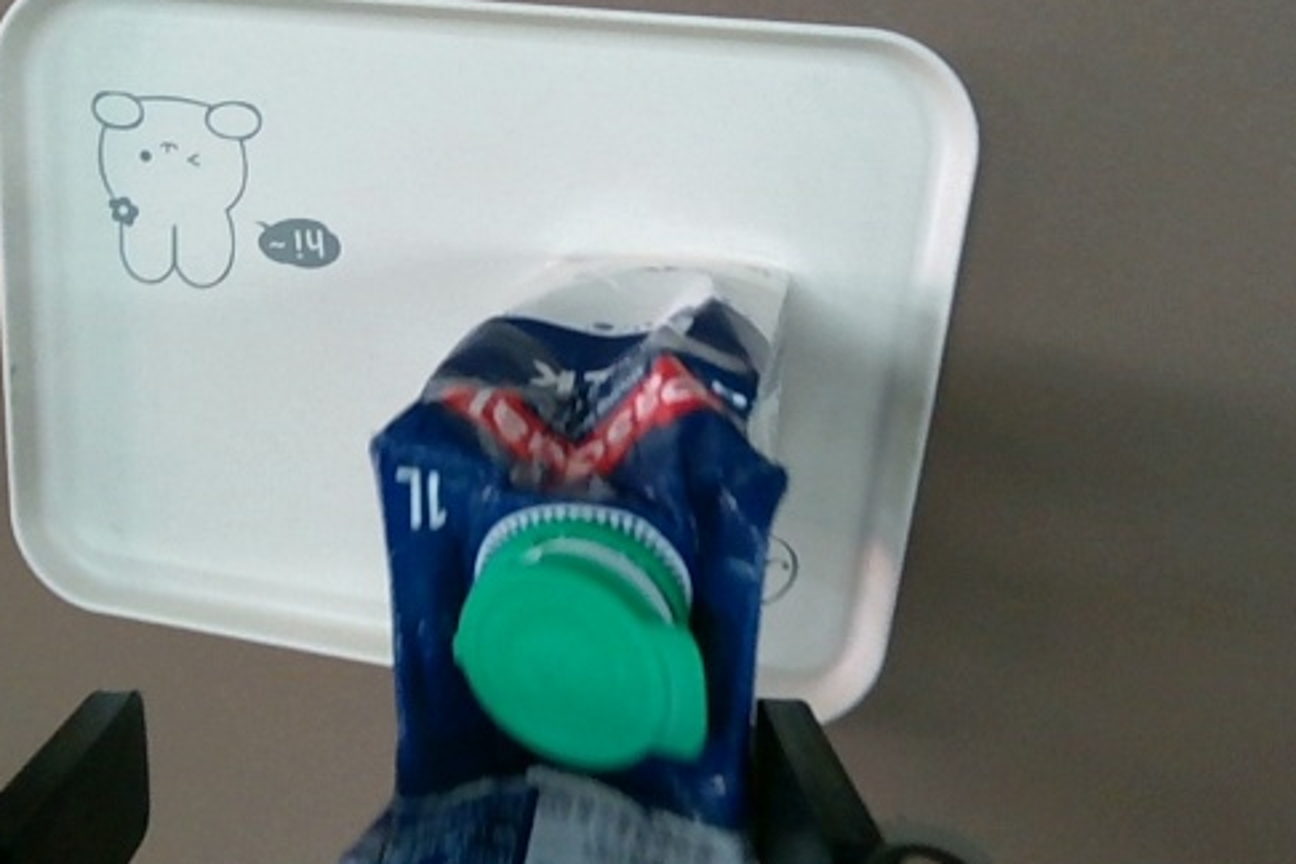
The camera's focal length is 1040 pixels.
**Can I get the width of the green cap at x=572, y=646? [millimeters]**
31

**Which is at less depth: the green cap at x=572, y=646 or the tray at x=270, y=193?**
green cap

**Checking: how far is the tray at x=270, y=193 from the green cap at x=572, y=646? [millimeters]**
244

